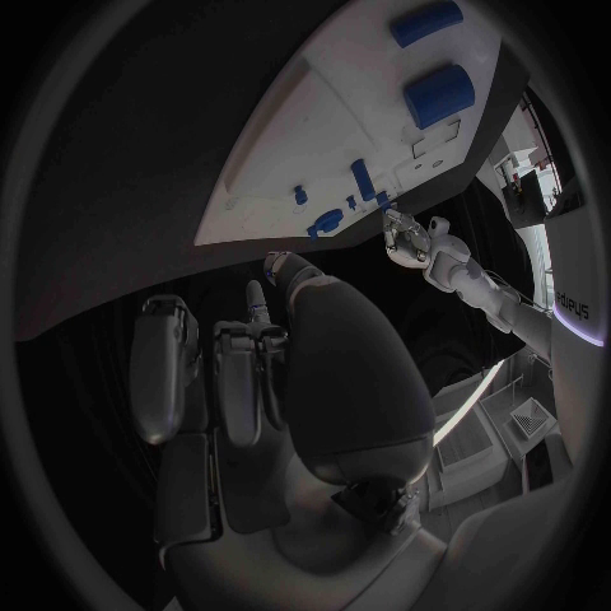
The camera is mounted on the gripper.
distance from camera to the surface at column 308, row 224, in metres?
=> The surface at column 308, row 224 sits about 0.330 m away.
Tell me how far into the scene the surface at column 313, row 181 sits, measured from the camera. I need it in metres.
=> Its depth is about 0.173 m.
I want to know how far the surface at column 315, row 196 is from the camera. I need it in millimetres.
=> Estimated at 225 mm.
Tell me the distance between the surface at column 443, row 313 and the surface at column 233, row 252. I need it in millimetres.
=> I get 1159 mm.
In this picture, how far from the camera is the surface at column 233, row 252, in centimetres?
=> Approximately 30.8 cm.
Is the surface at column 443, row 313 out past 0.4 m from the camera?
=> Yep.
